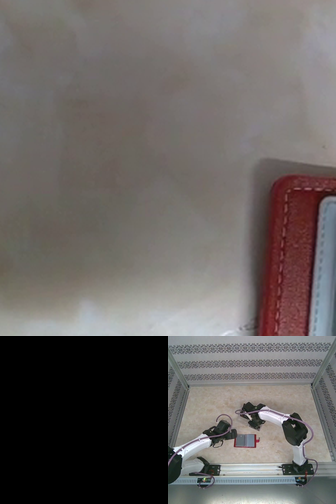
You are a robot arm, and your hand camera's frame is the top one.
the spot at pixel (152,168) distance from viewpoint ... 14.0 cm
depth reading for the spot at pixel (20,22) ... 12.9 cm
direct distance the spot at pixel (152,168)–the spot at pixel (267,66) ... 4.0 cm
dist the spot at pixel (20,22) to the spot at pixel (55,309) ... 6.8 cm
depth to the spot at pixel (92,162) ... 13.6 cm
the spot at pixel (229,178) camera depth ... 14.6 cm
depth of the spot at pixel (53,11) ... 13.1 cm
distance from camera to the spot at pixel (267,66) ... 14.7 cm
